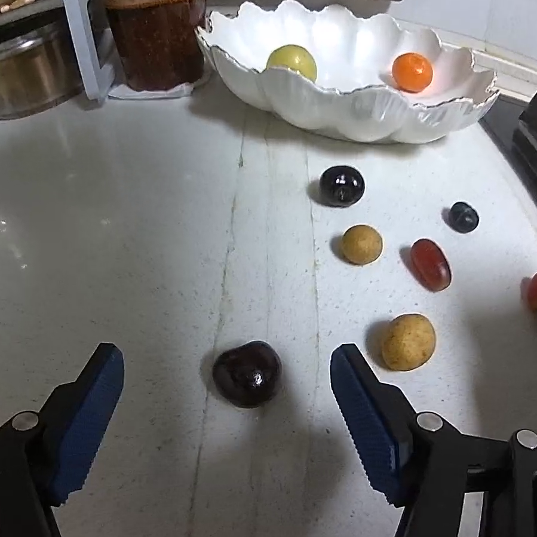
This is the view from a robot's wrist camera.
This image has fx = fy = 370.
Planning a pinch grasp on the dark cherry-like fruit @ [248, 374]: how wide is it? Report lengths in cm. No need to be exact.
I'd estimate 3 cm.
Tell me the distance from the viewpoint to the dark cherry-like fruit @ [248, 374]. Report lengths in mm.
It's 138 mm away.
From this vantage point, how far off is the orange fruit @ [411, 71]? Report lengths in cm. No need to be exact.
About 31 cm from the camera.
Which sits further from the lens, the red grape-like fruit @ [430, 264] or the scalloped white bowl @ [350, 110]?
It's the scalloped white bowl.
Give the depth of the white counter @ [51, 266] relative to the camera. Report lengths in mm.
Roughly 204 mm.
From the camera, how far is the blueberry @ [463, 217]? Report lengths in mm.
Its depth is about 203 mm.
